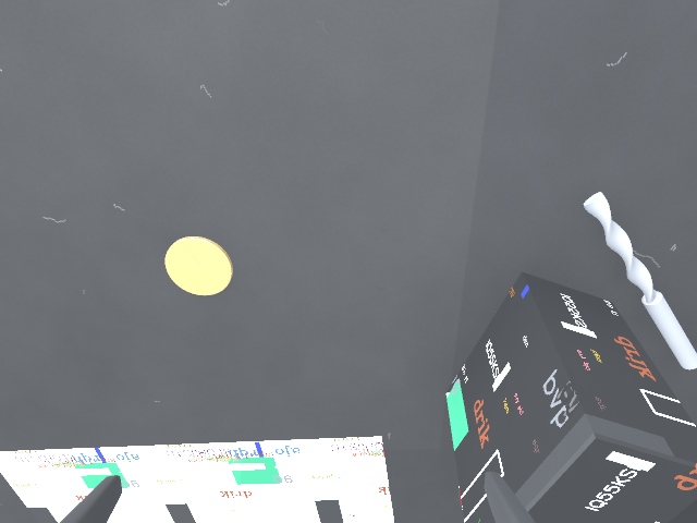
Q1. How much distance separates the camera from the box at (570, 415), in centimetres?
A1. 13.0 centimeters.

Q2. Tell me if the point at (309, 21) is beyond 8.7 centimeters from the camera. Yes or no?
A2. Yes.

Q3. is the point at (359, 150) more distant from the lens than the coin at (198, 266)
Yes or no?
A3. No.

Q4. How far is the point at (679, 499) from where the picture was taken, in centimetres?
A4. 13.0 centimeters.

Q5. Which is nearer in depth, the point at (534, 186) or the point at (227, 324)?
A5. The point at (534, 186).

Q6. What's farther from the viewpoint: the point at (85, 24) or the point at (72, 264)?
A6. The point at (72, 264).

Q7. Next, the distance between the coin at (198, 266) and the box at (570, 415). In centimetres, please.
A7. 13.6 centimeters.

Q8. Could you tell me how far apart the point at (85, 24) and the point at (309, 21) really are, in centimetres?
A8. 6.8 centimeters.

